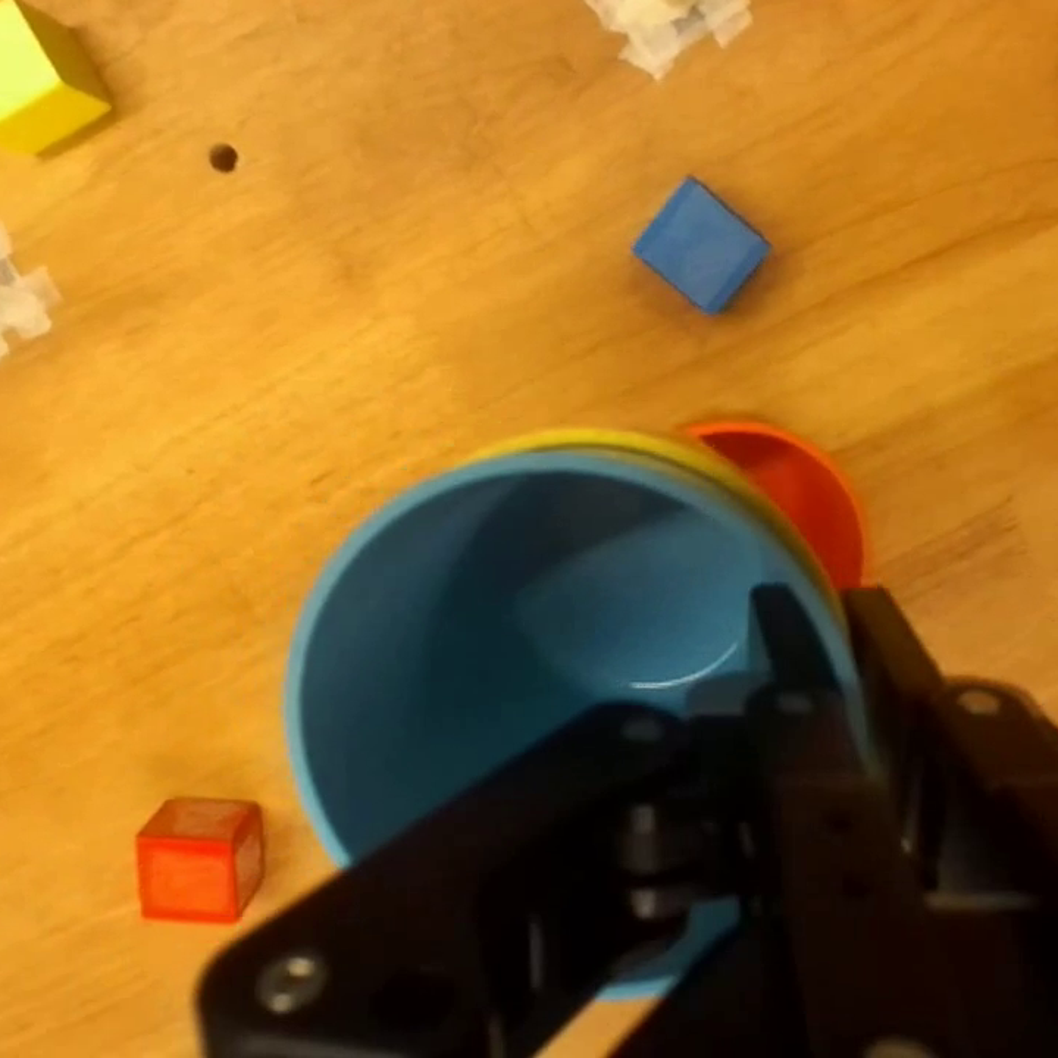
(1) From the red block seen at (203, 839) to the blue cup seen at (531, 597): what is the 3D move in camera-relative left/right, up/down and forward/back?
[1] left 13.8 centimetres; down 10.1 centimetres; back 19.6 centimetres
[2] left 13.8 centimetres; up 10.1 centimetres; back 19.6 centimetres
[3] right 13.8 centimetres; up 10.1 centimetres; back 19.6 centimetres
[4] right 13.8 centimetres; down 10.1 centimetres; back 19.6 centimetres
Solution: 3
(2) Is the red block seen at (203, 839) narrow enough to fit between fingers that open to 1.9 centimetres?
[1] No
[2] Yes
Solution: 1
